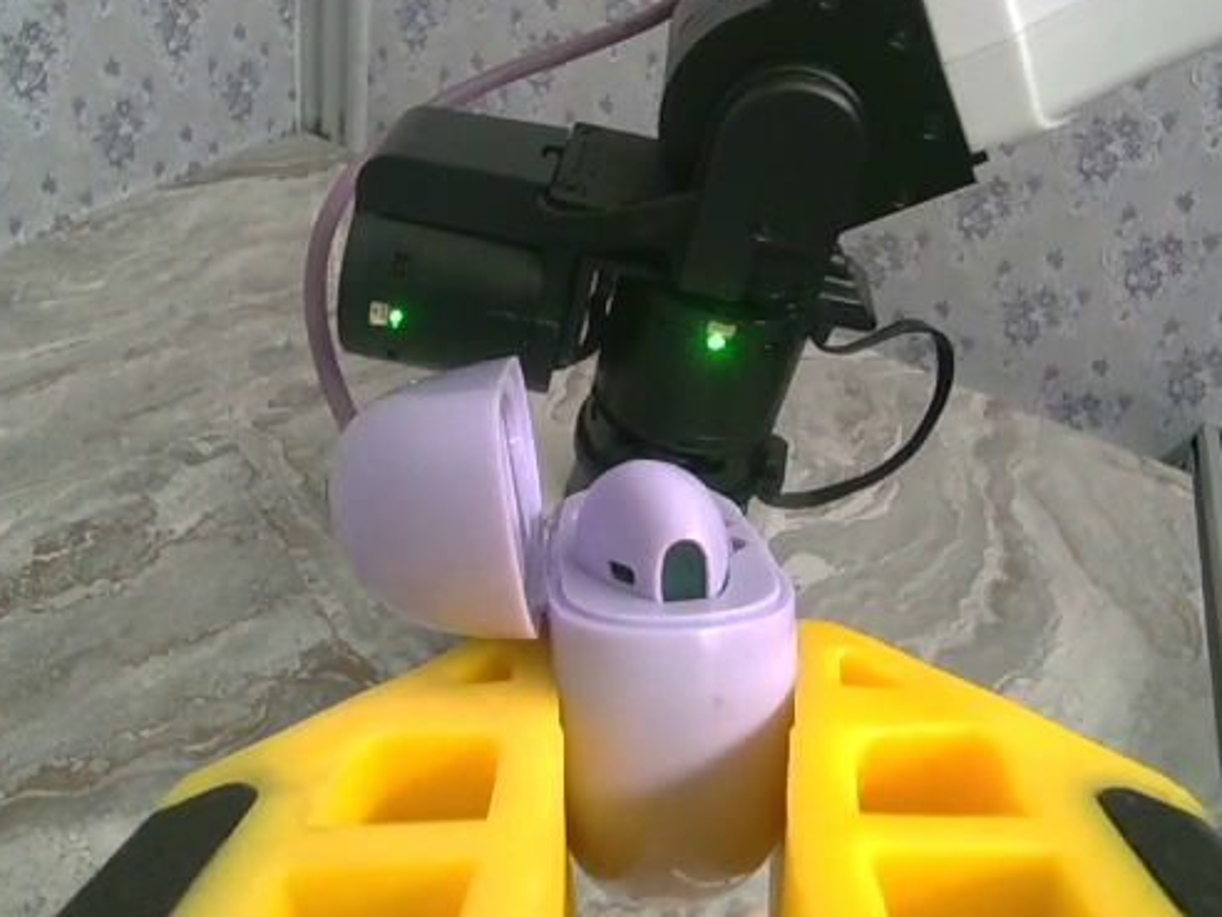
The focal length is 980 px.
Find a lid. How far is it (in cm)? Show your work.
Location: (433, 468)
Edge pixels: (434, 376), (434, 627)
Size in pixels = 627 - 376 = 251 px
Actual size: about 2.0 cm
Depth = focal length * actual size / size in pixels = 980 * 2.0 / 251 = 7.8 cm
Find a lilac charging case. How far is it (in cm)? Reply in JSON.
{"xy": [659, 595], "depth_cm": 7.3}
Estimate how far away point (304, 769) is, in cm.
6.3
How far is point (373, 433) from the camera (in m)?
0.08
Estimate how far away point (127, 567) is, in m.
0.41
